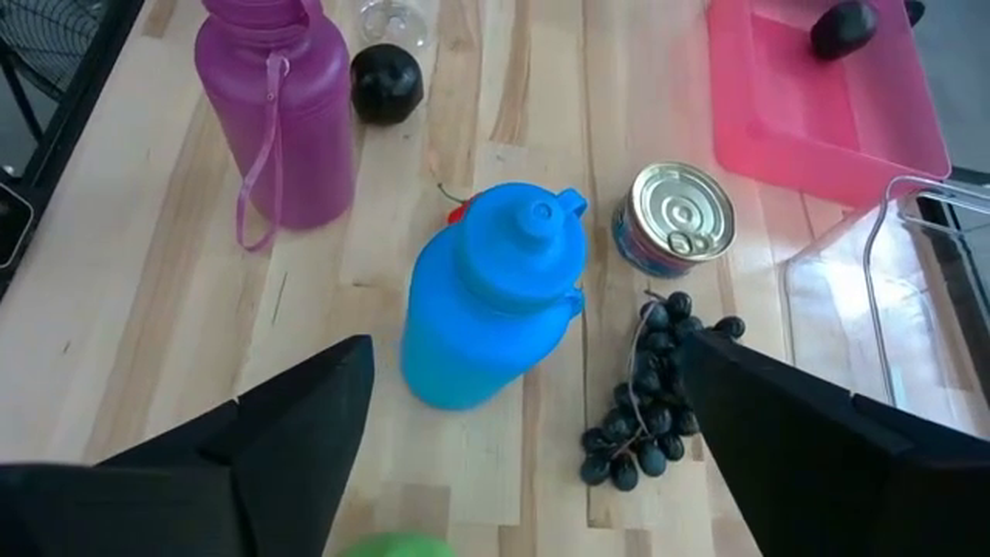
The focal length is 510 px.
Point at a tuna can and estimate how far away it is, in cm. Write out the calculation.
Location: (675, 214)
Endpoints: (644, 271), (706, 175)
Size in the image = √((706 − 644)² + (271 − 175)²) = 114 px
Physical size ≈ 9.0 cm
Distance = focal length × physical size / size in the image = 510 × 9.0 / 114 = 40.3 cm
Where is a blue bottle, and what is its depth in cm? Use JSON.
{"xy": [497, 300], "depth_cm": 17.9}
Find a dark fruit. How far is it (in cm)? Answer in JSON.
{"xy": [624, 469], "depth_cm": 31.5}
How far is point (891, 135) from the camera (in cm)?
48.6
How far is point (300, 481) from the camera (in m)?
0.075
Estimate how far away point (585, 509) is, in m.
0.318
